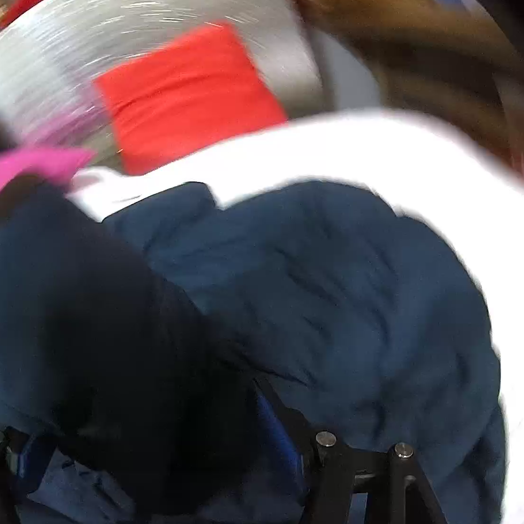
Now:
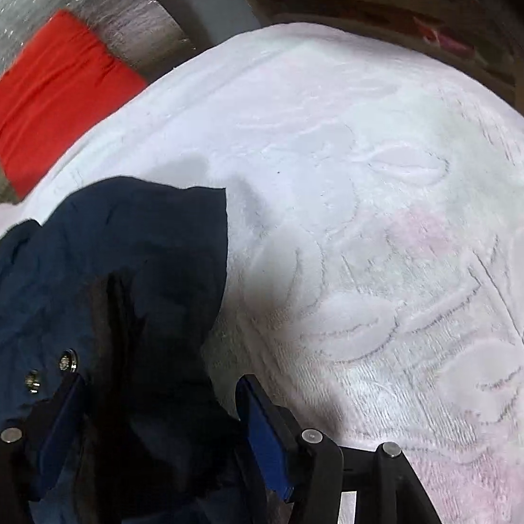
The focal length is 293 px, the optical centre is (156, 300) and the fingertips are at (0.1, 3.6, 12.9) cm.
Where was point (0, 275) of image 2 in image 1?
[178, 220]
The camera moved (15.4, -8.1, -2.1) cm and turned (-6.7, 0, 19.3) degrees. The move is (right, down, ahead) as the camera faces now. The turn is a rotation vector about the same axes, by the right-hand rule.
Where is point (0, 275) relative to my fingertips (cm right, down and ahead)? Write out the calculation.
In image 1: (178, 220)
Lens distortion: too large to triangulate
Estimated depth: about 27.7 cm
Right of the camera: about -16.5 cm
Down from the camera: about -2.6 cm
From the fingertips = (right, down, depth) - fingertips = (-16.5, -2.6, 27.7) - (0.1, 3.6, 12.9) = (-16.6, -6.2, 14.8) cm
Between the fingers? no
